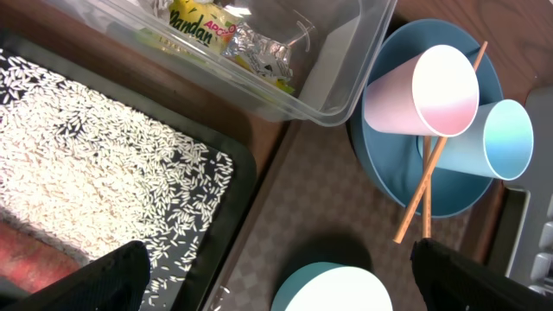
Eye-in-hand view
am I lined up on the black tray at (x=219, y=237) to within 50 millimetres No.
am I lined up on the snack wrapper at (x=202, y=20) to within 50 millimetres No.
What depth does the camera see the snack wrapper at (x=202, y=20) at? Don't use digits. Two hundred thirty-three millimetres.
